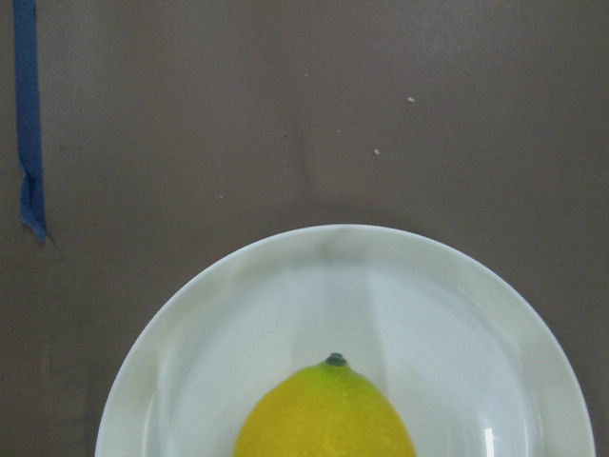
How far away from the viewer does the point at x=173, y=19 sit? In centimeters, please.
19.4 centimeters from the camera.
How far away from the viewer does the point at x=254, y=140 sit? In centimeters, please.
19.2 centimeters from the camera.
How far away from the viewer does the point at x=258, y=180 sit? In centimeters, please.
19.1 centimeters from the camera.
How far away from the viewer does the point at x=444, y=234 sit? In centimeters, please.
19.2 centimeters from the camera.
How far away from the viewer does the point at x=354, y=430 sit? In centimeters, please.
13.3 centimeters from the camera.
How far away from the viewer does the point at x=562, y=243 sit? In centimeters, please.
19.4 centimeters from the camera.
